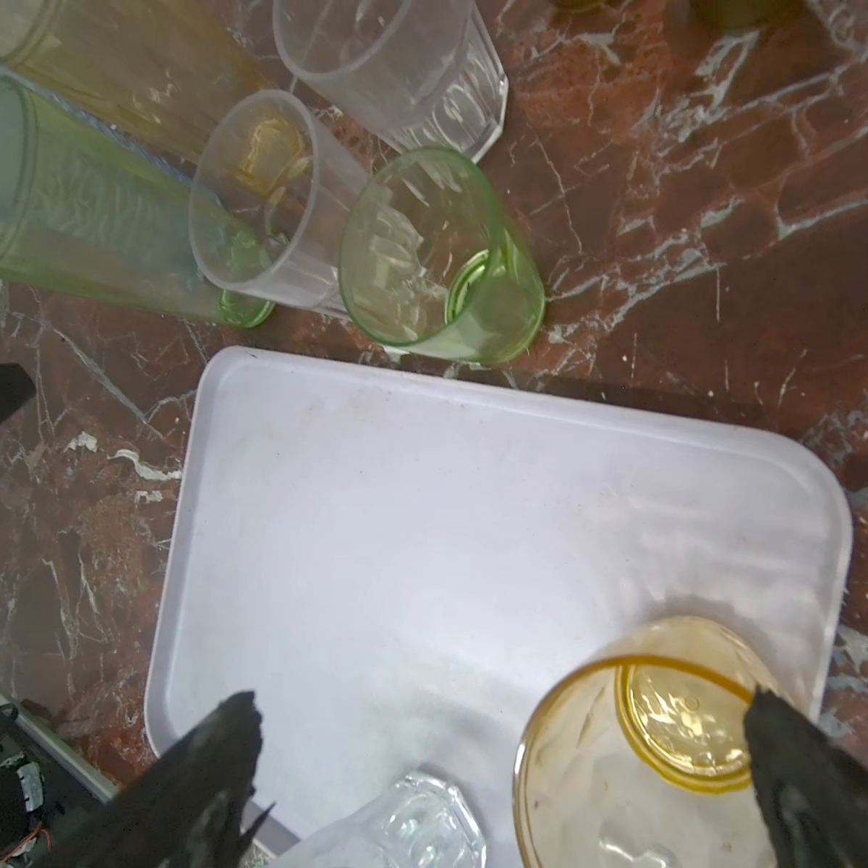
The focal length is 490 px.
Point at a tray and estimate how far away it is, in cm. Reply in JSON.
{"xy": [426, 534], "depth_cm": 26.6}
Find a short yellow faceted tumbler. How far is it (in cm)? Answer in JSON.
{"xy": [634, 772], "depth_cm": 21.0}
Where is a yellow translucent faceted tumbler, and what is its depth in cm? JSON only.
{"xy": [147, 61], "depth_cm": 24.1}
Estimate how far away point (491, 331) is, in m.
0.207
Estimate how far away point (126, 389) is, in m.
0.407
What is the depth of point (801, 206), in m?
0.202
